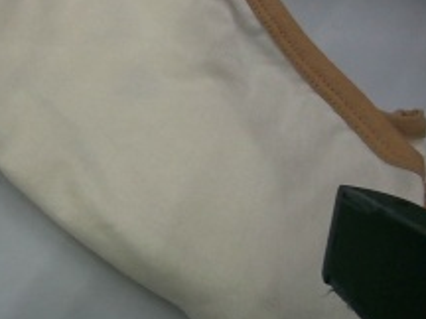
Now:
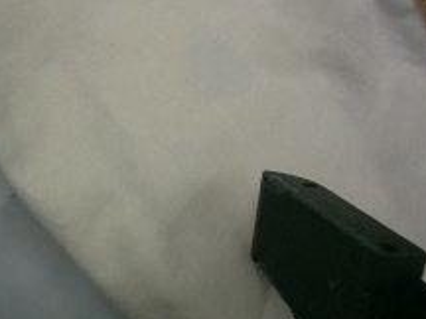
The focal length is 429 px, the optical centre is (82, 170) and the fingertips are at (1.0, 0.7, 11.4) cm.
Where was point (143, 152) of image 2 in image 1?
[87, 137]
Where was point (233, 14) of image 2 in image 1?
[145, 46]
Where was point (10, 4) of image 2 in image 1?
out of view
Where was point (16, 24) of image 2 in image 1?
out of view
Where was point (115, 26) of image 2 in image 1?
[62, 61]
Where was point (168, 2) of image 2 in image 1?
[98, 43]
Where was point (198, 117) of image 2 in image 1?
[125, 114]
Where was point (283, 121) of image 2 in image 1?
[185, 111]
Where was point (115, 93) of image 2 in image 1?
[65, 103]
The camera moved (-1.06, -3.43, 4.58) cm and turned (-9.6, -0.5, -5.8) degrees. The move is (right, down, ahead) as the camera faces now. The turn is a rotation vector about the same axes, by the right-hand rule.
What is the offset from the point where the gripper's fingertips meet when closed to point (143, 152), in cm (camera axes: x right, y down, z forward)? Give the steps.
Same point in image 1: (87, 137)
Lens distortion: small
Corrected for the turn = (87, 137) rotated by (9.6, 0.5, 5.8) degrees = (98, 64)
Shift in y = 64 − 152 = -88 px
Pixels from centre = 64 − 170 = -106 px
Depth = (focal length × move down − pixels from centre × move ahead) ÷ shift = (429 × (-3.43) − (-106) × 4.58) ÷ (-88) = (-1471.47 − (-485.48)) ÷ (-88) = -985.99 ÷ (-88) = 11.2 cm
Right of the camera = (x − centre x) × depth ÷ focal length = (143 − 82) × 11.2 ÷ 429 = 1.6 cm
Down from the camera = (y − centre y) × depth ÷ focal length = (152 − 170) × 11.2 ÷ 429 = -0.5 cm
From the fingertips = (right, down, depth) − fingertips = (1.6, -0.5, 11.2) − (1.0, 0.7, 11.4) = (0.6, -1.2, -0.2) cm
Between the fingers? maybe
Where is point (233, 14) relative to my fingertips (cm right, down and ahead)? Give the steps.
Same point in image 1: (145, 46)
Lens distortion: small
Corrected for the turn = (145, 46) rotated by (9.6, 0.5, 5.8) degrees = (170, -29)
Shift in x = 170 − 233 = -63 px
Pixels from centre = 170 − 82 = 88 px
Depth = (focal length × move right − pixels from centre × move ahead) ÷ shift = (429 × (-1.06) − 88 × 4.58) ÷ (-63) = (-454.74 − 403.04) ÷ (-63) = -857.78 ÷ (-63) = 13.6 cm
Right of the camera = (x − centre x) × depth ÷ focal length = (233 − 82) × 13.6 ÷ 429 = 4.8 cm
Down from the camera = (y − centre y) × depth ÷ focal length = (14 − 170) × 13.6 ÷ 429 = -4.9 cm
From the fingertips = (right, down, depth) − fingertips = (4.8, -4.9, 13.6) − (1.0, 0.7, 11.4) = (3.8, -5.6, 2.2) cm
Between the fingers? no
